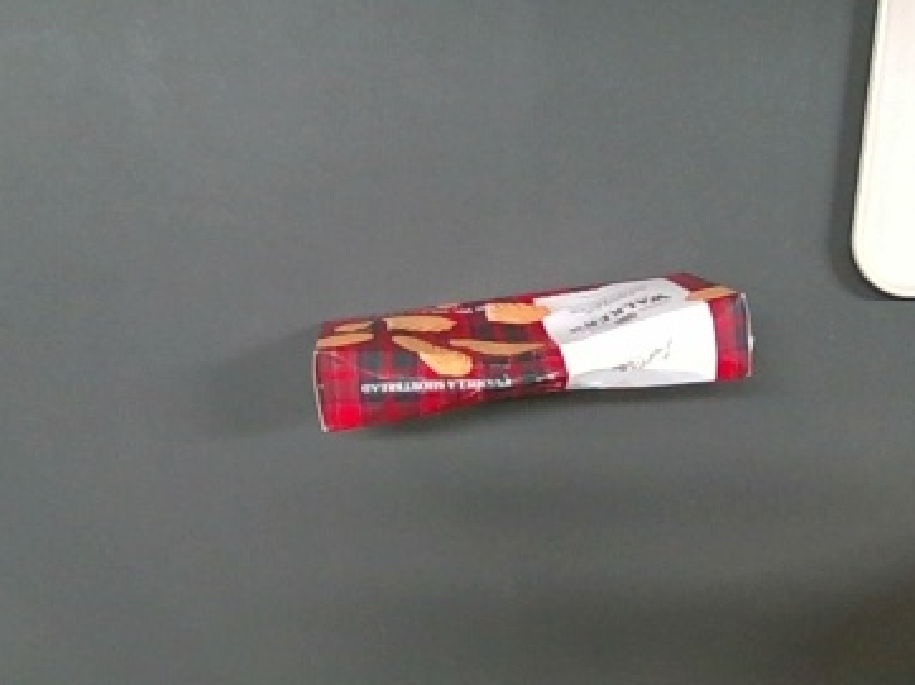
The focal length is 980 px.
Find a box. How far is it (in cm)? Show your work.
Location: (532, 347)
Edge pixels: (315, 378), (749, 322)
Apparent size = √((749 - 315)² + (378 - 322)²) = 438 px
True size ≈ 21.0 cm
Distance from the camera = focal length · true size / apparent size = 980 · 21.0 / 438 = 47.0 cm
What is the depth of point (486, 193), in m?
0.55
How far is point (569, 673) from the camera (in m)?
0.62
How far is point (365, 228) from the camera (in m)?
0.56
